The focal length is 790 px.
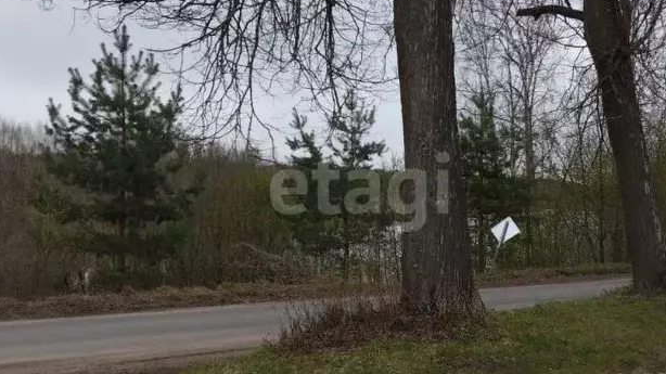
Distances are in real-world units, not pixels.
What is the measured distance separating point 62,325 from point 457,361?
8.96m

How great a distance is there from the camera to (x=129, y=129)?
74.8 ft

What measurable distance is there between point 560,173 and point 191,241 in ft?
48.3

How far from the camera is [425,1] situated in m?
8.21

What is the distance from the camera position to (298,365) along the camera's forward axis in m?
7.27

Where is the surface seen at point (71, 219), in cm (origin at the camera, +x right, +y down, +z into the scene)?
(-782, 98, 2382)

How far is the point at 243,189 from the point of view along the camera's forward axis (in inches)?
1063

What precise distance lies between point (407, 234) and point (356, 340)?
4.32 feet

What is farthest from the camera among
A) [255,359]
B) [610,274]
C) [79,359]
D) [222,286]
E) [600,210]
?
[600,210]

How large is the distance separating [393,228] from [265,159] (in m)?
13.2

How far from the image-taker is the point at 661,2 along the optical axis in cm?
1048

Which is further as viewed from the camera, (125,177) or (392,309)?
(125,177)

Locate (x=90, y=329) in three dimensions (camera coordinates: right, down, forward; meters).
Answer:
(-4.15, 2.44, 13.64)

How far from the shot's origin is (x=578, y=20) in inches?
471

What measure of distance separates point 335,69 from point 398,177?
1740mm

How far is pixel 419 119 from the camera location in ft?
26.9

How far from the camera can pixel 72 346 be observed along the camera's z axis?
1188 cm

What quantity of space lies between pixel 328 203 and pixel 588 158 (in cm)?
807

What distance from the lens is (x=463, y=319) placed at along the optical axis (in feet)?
26.7

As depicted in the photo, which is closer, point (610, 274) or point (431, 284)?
point (431, 284)

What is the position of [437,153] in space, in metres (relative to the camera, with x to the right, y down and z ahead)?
(1.09, -0.35, 8.16)

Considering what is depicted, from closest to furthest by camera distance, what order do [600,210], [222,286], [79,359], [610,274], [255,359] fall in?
[255,359] → [79,359] → [222,286] → [610,274] → [600,210]

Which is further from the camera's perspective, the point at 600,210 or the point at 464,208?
the point at 600,210
